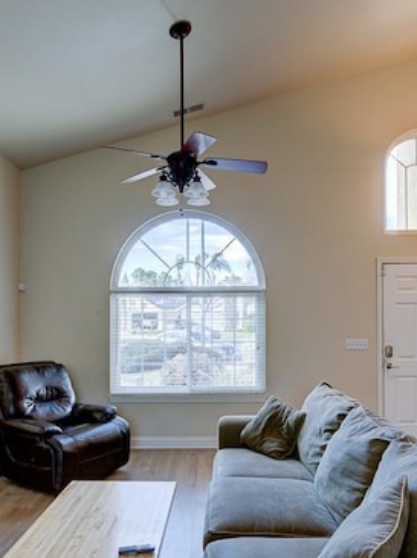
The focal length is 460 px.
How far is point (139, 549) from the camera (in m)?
2.037
